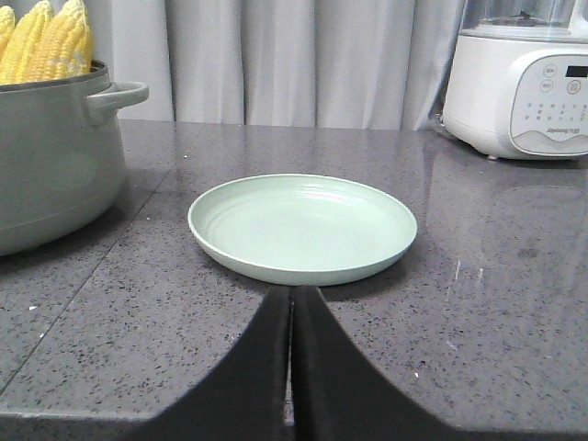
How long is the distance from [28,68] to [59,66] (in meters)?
0.031

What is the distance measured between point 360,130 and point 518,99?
279 millimetres

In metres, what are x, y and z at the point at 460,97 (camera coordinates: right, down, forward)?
(0.254, -0.165, 0.690)

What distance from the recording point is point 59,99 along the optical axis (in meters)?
0.341

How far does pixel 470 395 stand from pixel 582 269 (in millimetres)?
203

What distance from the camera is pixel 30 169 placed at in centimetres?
33.2

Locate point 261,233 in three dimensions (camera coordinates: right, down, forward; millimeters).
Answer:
(-28, 24, 410)

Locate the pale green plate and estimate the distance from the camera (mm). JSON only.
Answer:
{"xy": [301, 226], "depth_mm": 426}

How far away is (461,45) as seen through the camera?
2.255ft

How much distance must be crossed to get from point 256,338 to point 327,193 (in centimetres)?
39.3

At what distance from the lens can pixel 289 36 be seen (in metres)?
0.766

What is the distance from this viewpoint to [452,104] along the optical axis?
71.8 centimetres

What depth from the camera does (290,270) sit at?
0.312 metres

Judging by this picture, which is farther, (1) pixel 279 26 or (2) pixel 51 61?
(1) pixel 279 26

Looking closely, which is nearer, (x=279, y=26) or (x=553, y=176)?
(x=553, y=176)

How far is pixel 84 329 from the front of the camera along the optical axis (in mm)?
294

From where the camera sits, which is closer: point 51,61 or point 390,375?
point 390,375

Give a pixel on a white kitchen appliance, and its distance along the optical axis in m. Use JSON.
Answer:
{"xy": [525, 79], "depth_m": 0.587}

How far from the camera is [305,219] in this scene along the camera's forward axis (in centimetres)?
43.9
